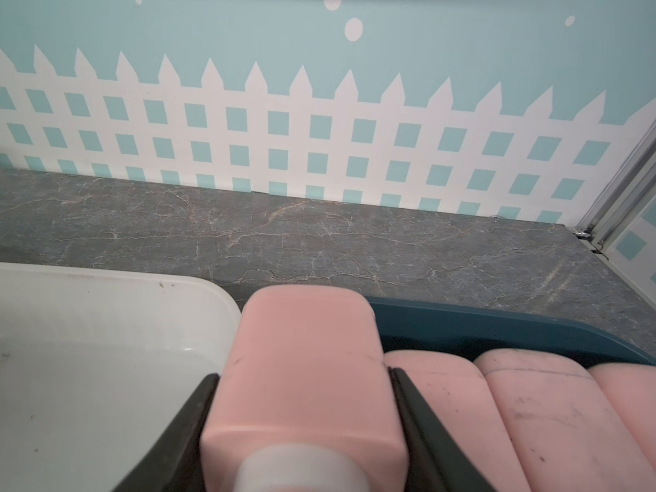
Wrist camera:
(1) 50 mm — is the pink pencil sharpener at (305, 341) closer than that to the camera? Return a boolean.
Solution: False
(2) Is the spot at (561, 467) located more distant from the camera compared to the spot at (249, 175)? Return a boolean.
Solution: False
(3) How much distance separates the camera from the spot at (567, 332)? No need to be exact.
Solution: I'd estimate 198 mm.
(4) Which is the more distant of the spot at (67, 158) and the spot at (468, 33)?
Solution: The spot at (67, 158) is farther.
